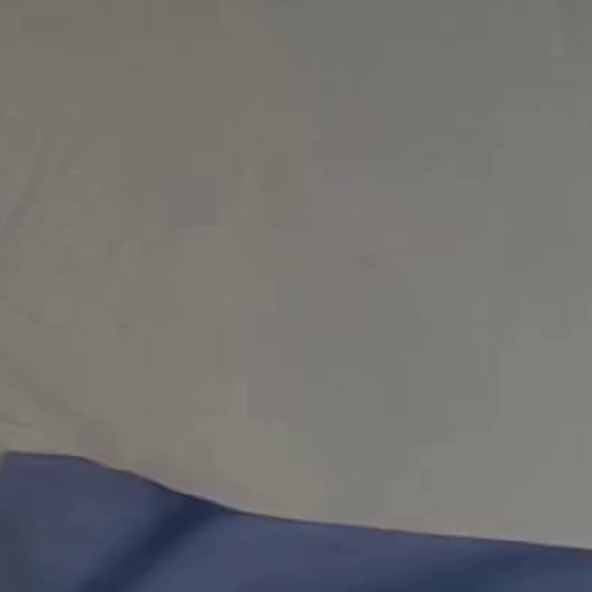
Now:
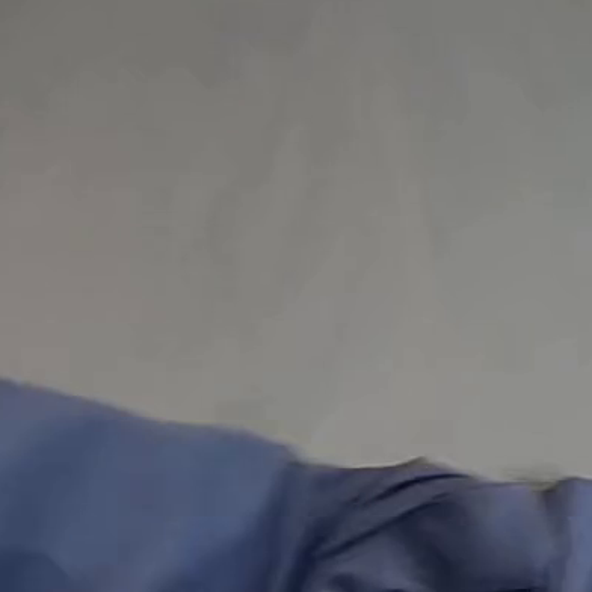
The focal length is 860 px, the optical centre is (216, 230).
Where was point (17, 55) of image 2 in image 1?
out of view
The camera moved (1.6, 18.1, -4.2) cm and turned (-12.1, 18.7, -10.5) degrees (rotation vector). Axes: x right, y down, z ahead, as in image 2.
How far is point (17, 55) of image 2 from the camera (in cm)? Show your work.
In image 1: out of view, so can't triangulate
Estimated depth ≈ 24.4 cm
